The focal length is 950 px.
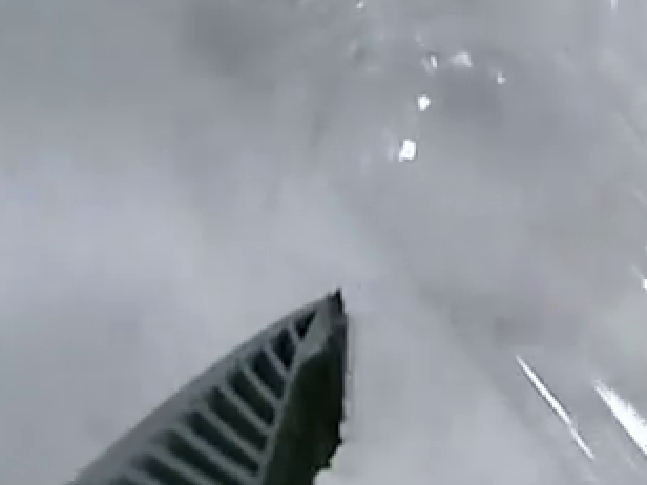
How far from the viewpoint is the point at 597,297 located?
6.75 inches

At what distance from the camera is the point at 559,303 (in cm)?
17.2

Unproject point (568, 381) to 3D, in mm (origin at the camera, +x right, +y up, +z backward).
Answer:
(46, -26, -175)

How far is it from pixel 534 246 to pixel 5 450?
4.03 inches

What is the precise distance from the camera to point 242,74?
0.17m

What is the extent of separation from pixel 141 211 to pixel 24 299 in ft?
0.09

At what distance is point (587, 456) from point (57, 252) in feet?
0.34

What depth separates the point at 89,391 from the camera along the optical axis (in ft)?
0.58

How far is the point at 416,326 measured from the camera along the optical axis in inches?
6.85

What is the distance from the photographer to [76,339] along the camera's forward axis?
0.18m

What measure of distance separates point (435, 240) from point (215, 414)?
0.07 meters

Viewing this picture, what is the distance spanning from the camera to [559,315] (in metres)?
0.17

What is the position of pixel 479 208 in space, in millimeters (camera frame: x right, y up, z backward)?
(28, 6, -169)

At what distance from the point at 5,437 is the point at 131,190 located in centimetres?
5.1

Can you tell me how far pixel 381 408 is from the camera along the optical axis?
178 mm

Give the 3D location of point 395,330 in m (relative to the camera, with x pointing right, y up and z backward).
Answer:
(0.013, -0.016, -0.174)

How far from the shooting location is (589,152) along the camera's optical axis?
0.17 m

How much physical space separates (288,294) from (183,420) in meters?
0.07
